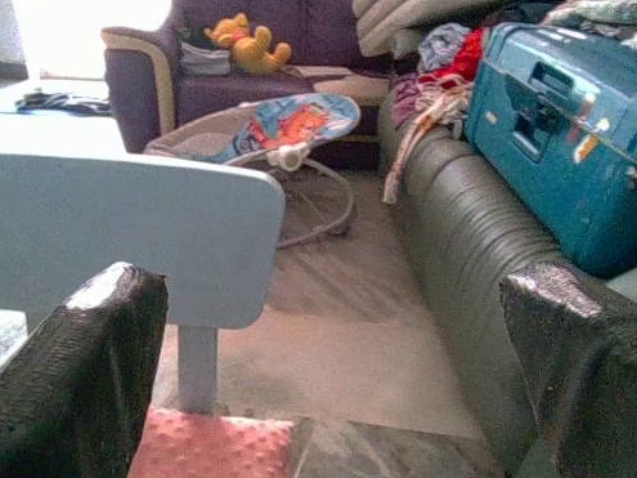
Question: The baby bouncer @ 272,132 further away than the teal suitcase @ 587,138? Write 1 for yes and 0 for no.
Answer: 1

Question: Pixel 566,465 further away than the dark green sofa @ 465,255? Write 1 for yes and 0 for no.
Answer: 0

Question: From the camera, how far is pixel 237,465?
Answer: It's about 56.2 cm away.

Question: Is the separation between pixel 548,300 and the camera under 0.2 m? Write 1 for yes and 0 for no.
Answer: 1

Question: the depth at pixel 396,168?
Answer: Estimated at 137.7 cm.

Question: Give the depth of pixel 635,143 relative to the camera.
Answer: Looks like 68.1 cm.

